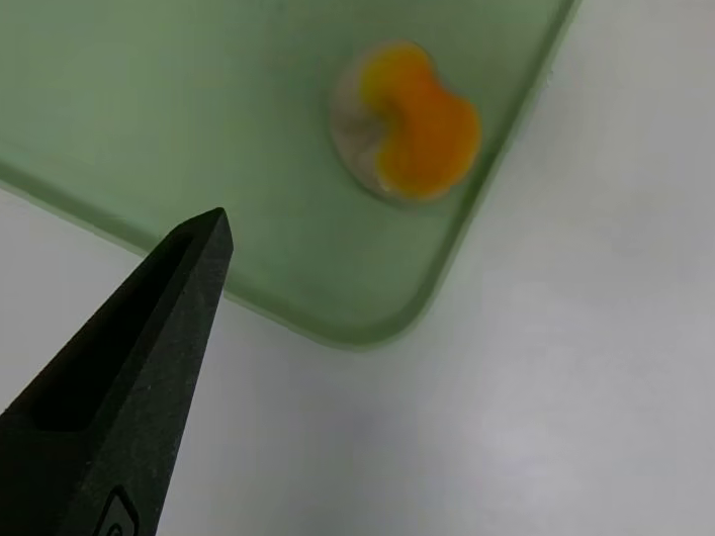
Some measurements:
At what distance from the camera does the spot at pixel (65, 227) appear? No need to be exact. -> The z-distance from the camera to the spot at pixel (65, 227) is 289 millimetres.
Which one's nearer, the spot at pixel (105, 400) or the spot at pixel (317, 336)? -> Of the two, the spot at pixel (105, 400) and the spot at pixel (317, 336), the one nearest the camera is the spot at pixel (105, 400).
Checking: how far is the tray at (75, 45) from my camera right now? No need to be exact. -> The tray at (75, 45) lies at roughly 280 millimetres from the camera.
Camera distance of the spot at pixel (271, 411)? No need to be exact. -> In camera coordinates, the spot at pixel (271, 411) has a depth of 286 millimetres.
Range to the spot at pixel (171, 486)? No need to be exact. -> As far as I can tell, the spot at pixel (171, 486) is 292 millimetres from the camera.
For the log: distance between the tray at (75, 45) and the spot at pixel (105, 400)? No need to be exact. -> In the real scene, the tray at (75, 45) and the spot at pixel (105, 400) are separated by 244 millimetres, point to point.
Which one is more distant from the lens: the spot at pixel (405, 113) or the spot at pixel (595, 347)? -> Of the spot at pixel (405, 113) and the spot at pixel (595, 347), the one farther from the camera is the spot at pixel (595, 347).
